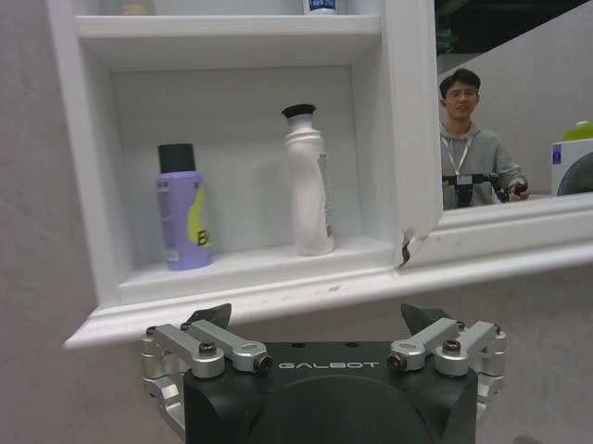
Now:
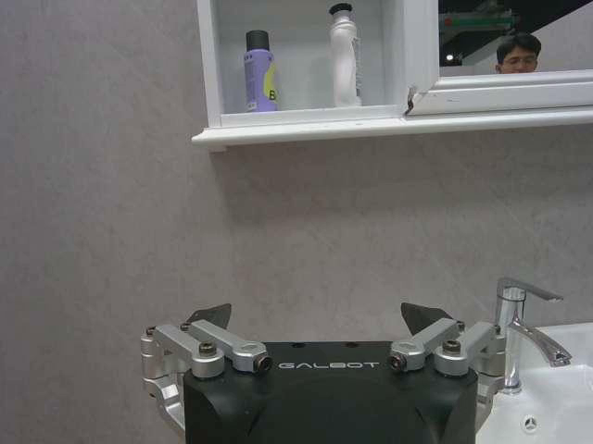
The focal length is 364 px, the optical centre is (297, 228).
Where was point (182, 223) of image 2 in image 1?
[78, 406]
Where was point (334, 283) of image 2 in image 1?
out of view
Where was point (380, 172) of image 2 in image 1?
[356, 308]
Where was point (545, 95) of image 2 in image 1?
[572, 229]
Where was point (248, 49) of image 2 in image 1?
[162, 170]
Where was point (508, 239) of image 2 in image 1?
[510, 370]
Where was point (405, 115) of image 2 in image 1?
[398, 268]
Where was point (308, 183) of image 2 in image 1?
[260, 332]
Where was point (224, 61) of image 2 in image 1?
[130, 174]
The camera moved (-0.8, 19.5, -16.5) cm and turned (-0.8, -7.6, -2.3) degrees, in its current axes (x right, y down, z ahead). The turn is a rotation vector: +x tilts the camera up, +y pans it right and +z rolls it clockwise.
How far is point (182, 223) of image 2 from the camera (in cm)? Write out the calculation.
Match in image 1: (78, 406)
Lens distortion: small
Corrected for the turn = (78, 406) rotated by (0.8, 7.6, 2.3) degrees = (134, 381)
Shift in y = 381 - 223 = 158 px
Pixels from centre = 381 - 228 = 153 px
Depth = (focal length * move down - pixels from centre * move ahead) / shift = (364 * 19.5 - 153 * (-16.5)) / 158 = (7098 - (-2524.5)) / 158 = 9622.5 / 158 = 60.9 cm
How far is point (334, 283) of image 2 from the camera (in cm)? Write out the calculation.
Match in image 1: out of view, so can't triangulate
Depth ~ 63.6 cm
